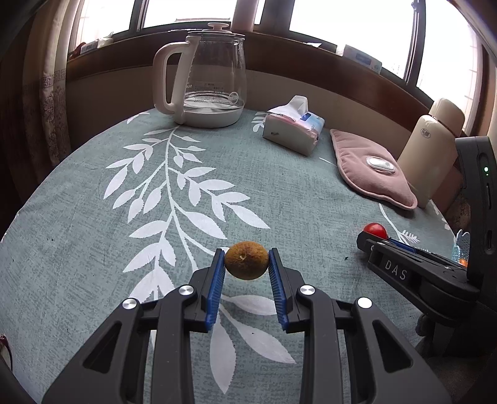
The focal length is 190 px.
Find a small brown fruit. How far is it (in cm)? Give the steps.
Location: (246, 260)
Edges: (224, 260), (268, 260)
Span in pixels = 268 − 224 = 44 px
True span ≈ 2.6 cm
Distance from the camera = focal length × true span / span in pixels = 190 × 2.6 / 44 = 11.2 cm
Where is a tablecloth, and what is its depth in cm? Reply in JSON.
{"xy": [93, 236], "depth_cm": 13.1}
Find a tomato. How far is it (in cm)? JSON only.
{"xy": [375, 231], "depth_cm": 16.3}
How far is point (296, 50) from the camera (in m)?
0.37
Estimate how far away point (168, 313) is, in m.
0.06
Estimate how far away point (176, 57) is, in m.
0.41
